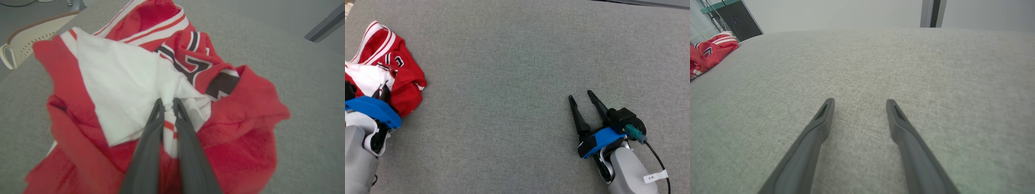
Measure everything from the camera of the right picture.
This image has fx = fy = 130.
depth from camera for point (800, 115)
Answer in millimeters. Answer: ~113 mm
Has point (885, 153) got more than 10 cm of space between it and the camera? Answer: No
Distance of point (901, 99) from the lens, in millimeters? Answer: ~106 mm
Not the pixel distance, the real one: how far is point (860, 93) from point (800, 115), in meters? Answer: ~0.055 m
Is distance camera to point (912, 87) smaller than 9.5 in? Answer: Yes
